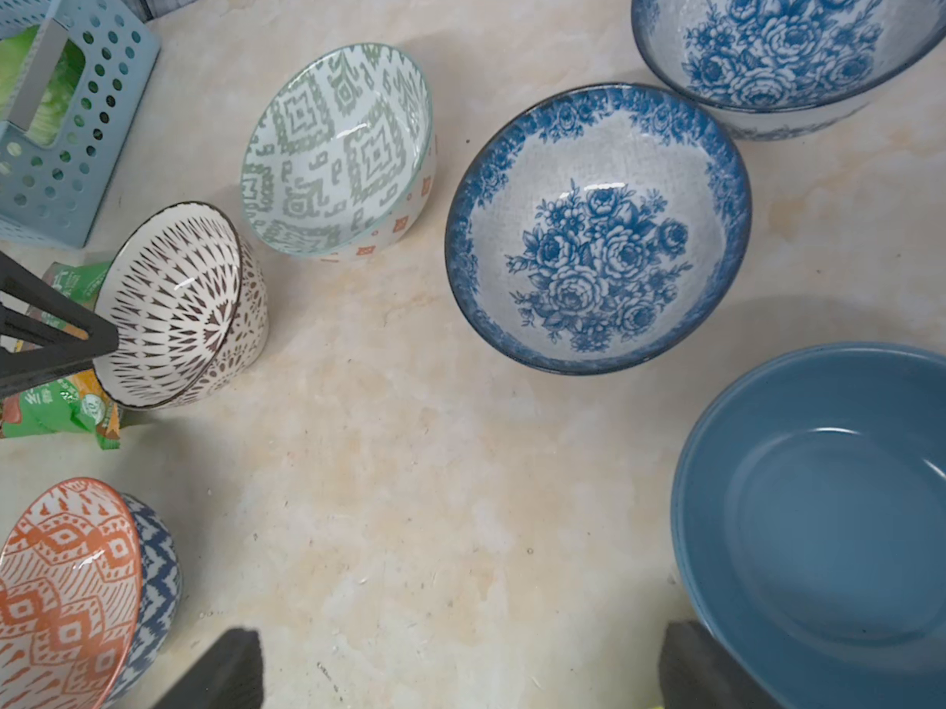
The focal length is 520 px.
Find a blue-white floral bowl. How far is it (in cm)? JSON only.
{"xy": [601, 211], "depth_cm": 25.9}
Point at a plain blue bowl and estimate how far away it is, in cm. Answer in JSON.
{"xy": [908, 547], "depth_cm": 18.1}
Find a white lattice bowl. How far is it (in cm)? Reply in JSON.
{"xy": [339, 156], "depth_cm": 34.6}
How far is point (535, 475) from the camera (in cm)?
24.1
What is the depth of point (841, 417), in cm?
19.3
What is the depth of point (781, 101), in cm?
24.4
